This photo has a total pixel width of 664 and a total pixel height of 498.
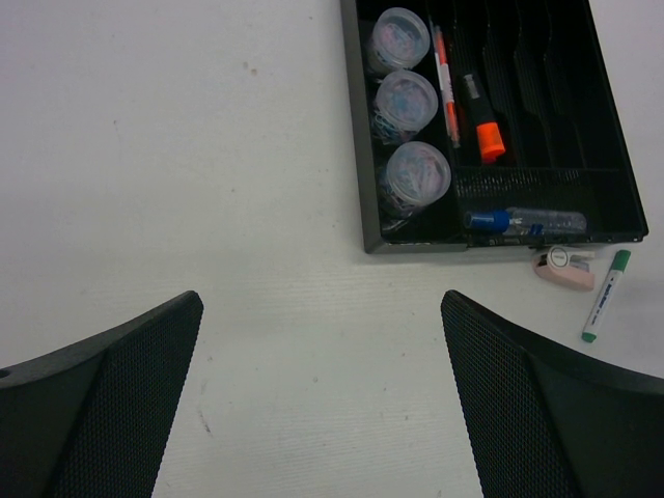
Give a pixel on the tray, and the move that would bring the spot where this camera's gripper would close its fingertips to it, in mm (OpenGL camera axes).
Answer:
(358, 156), offset (28, 119, -252)

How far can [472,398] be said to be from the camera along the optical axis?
0.12 meters

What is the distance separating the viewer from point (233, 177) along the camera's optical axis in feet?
1.26

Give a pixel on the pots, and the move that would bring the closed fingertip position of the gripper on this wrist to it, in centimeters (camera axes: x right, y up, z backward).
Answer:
[405, 101], offset (7.2, 17.1, -24.2)

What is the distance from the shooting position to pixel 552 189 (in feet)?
1.49

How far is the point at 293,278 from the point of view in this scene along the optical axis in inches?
14.77

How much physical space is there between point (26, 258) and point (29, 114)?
132 millimetres

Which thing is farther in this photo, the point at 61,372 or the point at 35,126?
the point at 35,126

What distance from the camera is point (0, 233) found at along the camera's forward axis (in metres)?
0.33

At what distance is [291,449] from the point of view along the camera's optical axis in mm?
341

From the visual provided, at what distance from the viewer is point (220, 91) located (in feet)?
1.31

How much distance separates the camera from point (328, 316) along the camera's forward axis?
375 mm

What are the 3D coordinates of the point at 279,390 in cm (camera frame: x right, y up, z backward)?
(-5.1, -12.0, -35.0)

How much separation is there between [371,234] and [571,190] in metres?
0.26

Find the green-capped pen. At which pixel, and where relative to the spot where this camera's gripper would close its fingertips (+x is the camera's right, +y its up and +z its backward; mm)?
(606, 296), offset (304, -24, -295)

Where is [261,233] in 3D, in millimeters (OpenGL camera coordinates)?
(-72, 17, -378)

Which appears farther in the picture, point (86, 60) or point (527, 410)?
point (86, 60)

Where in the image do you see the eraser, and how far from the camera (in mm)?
(565, 267), 416 mm

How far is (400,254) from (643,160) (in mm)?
362

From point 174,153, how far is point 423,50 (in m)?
0.27

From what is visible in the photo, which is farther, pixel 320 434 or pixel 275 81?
pixel 275 81
